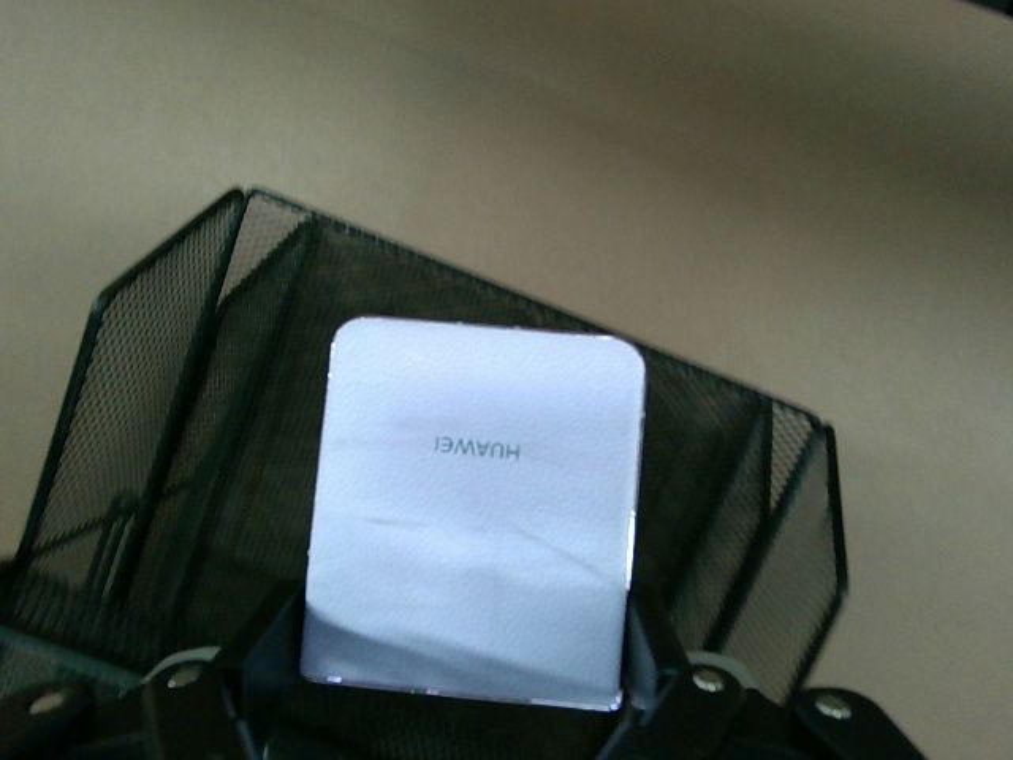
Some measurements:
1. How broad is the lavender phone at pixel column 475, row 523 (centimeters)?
7.5
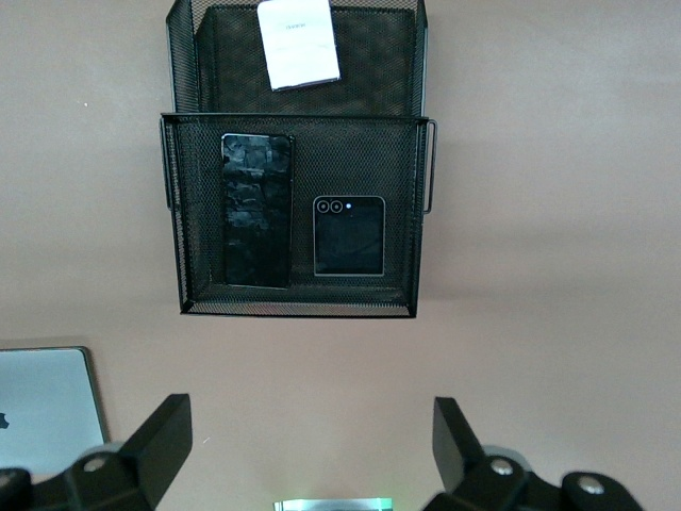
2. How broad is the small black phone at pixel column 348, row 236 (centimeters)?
7.1
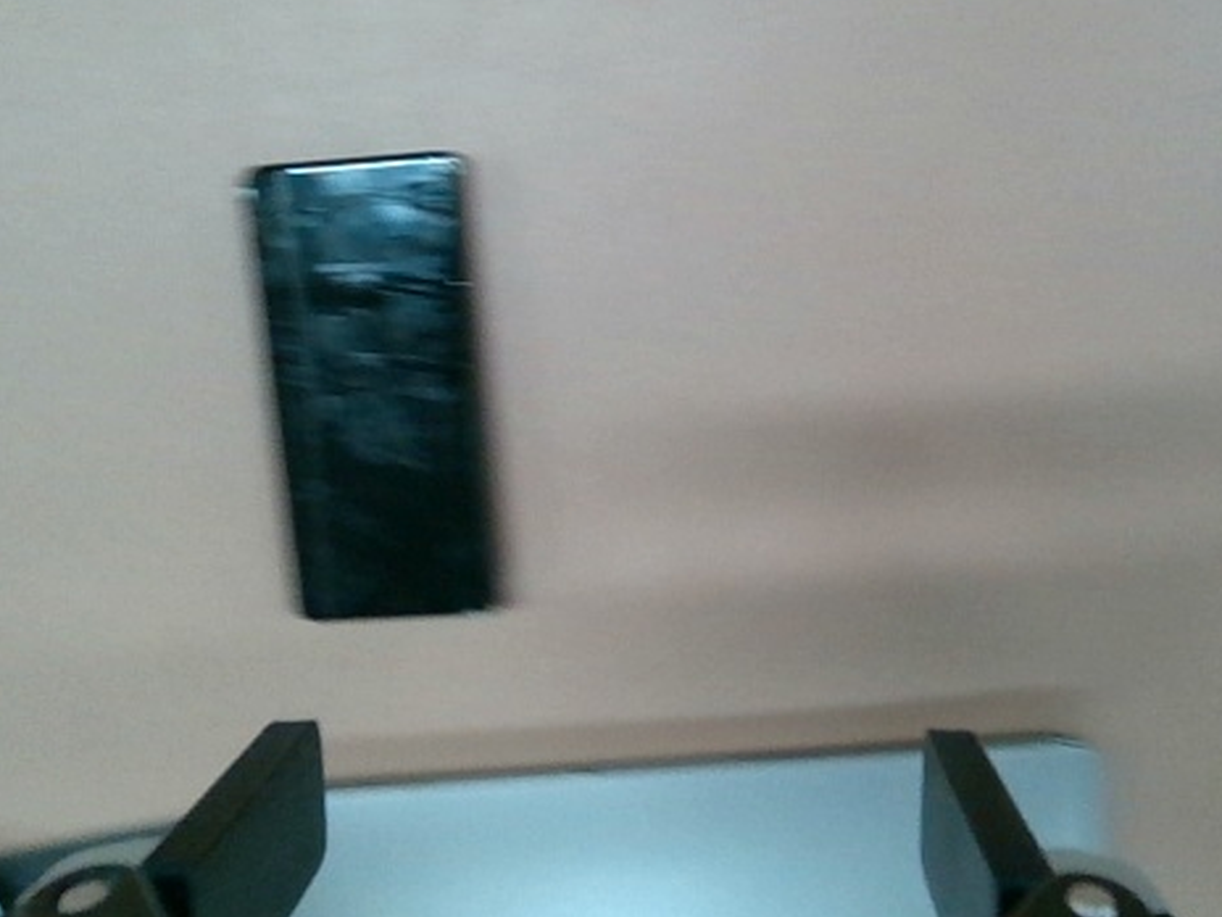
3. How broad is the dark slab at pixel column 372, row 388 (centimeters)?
7.3
